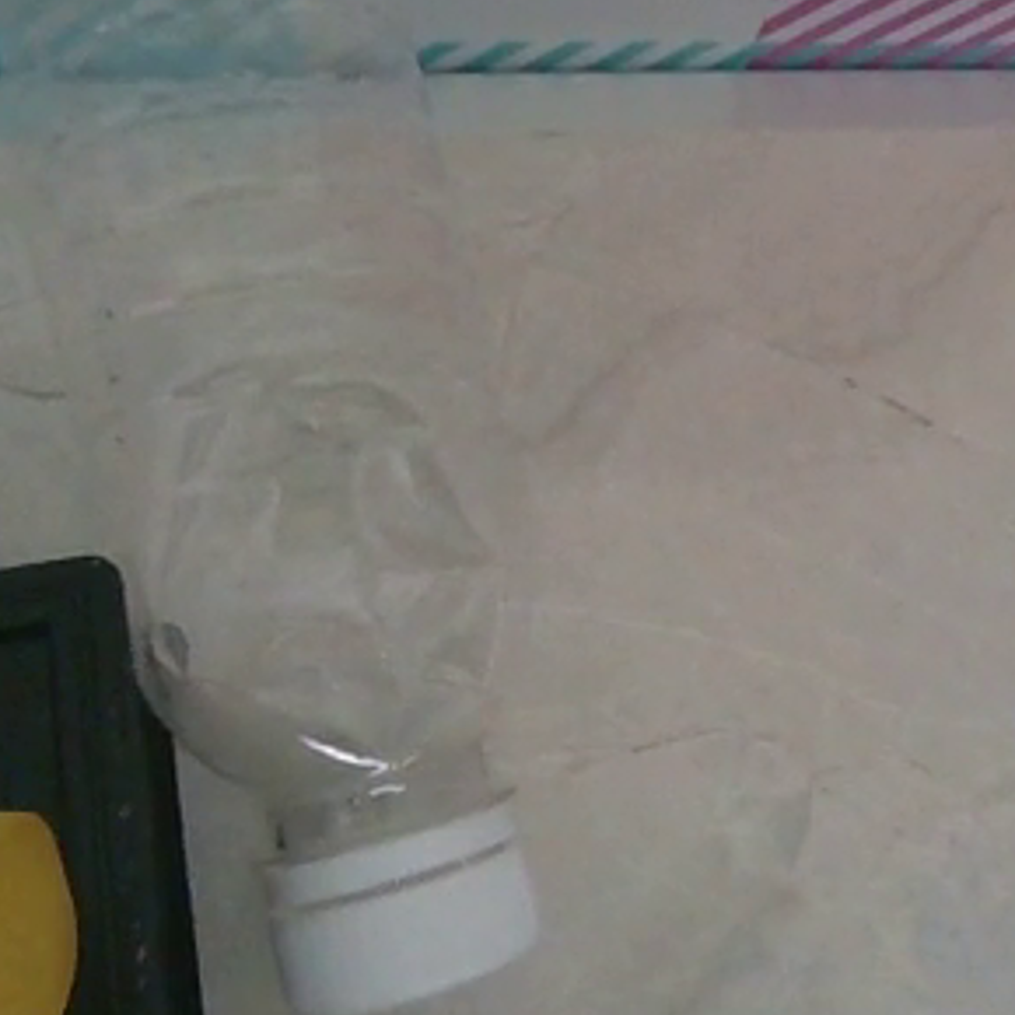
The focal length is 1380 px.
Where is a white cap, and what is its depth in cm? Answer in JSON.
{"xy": [379, 925], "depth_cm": 15.7}
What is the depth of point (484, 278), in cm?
22.7
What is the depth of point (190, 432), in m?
0.16
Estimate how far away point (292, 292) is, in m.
0.17
